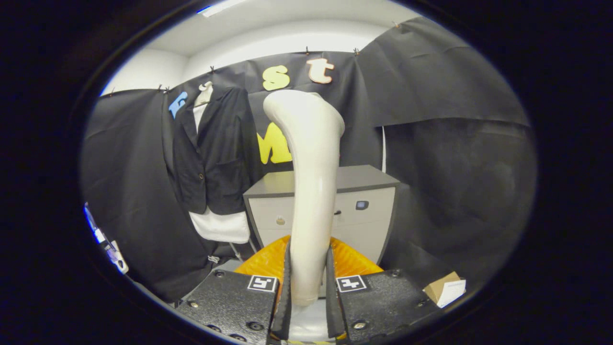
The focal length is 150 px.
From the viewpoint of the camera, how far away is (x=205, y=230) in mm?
560

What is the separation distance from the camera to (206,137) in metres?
0.516

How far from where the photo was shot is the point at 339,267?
84mm

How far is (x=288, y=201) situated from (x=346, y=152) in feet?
2.296

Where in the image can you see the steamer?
[311, 191]

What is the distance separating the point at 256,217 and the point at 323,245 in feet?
1.522

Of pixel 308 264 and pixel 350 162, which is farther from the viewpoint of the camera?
pixel 350 162

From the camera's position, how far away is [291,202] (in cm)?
49.6

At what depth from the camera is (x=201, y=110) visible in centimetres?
49.2

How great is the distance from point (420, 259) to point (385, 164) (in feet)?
2.645

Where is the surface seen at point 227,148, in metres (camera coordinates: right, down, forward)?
(-0.324, -0.119, 0.532)

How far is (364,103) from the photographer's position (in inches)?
35.86

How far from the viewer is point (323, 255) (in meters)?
0.100

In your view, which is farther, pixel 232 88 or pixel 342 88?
pixel 342 88

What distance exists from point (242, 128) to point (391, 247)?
1322 mm

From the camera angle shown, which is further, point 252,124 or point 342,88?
point 342,88

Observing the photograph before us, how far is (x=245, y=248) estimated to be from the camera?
709mm

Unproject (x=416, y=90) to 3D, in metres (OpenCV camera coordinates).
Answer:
(0.472, -0.432, 0.455)
